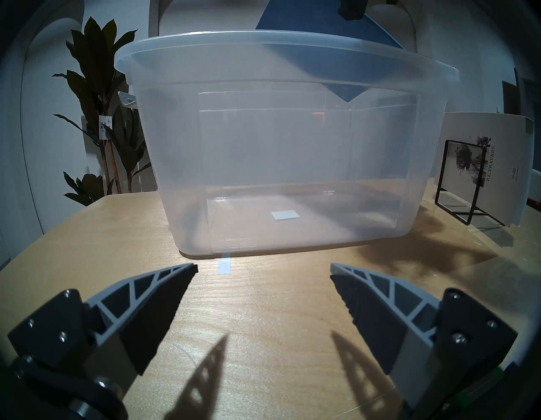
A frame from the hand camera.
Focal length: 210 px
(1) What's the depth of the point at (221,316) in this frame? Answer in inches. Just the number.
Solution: 6.8
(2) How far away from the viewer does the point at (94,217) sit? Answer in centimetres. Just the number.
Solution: 37.8
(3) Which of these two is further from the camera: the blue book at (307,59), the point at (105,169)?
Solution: point at (105,169)
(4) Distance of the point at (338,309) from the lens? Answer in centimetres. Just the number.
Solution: 17.5
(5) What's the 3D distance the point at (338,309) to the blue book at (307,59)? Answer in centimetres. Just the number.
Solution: 22.2
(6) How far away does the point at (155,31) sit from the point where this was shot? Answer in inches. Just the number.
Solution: 42.3
